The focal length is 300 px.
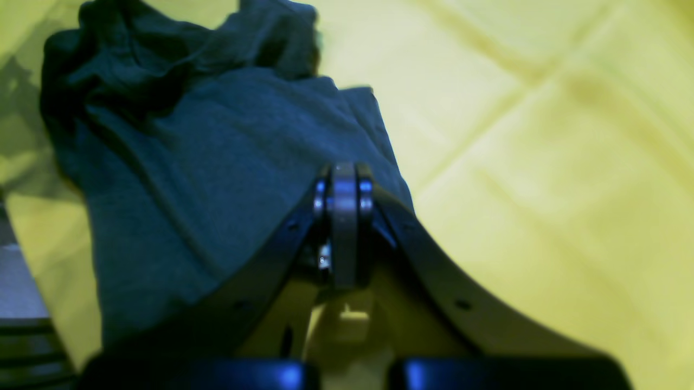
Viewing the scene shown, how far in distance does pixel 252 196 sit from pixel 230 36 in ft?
0.43

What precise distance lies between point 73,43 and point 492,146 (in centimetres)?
34.0

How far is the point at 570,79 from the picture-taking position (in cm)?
24.5

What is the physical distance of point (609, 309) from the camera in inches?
8.05

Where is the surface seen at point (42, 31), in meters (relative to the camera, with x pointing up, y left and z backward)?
(0.151, 0.283, -0.268)

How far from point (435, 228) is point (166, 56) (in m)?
0.25

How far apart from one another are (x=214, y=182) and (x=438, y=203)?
0.532ft

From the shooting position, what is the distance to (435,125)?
0.790 feet

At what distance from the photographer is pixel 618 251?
214mm

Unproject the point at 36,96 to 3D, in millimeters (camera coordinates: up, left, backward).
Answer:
(85, 267, -248)

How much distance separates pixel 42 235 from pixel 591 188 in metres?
0.41

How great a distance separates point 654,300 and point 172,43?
400mm

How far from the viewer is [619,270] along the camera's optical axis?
211mm

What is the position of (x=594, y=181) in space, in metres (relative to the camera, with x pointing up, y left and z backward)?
(0.012, -0.179, -0.227)

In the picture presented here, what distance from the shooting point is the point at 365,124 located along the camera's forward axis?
0.780 ft

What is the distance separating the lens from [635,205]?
0.728ft

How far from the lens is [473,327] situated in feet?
0.17

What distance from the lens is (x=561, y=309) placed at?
20.5cm
